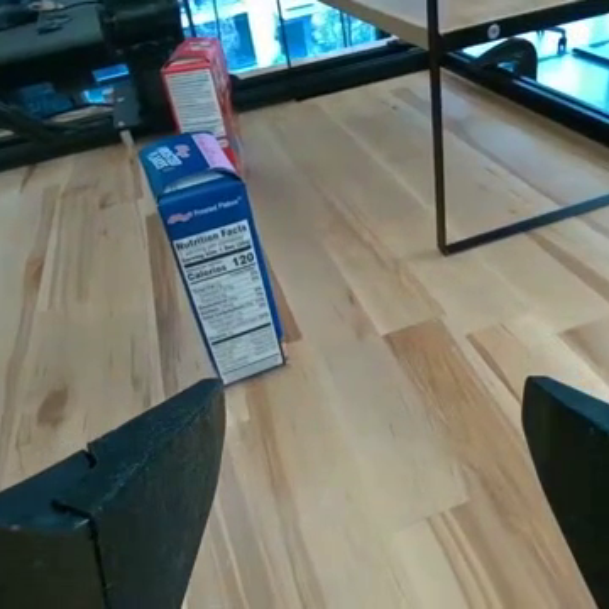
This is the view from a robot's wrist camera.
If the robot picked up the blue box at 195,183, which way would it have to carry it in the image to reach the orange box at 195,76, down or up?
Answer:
Up.
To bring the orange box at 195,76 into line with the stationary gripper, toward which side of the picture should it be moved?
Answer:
Right.
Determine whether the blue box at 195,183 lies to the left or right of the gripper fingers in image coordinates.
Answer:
Left.
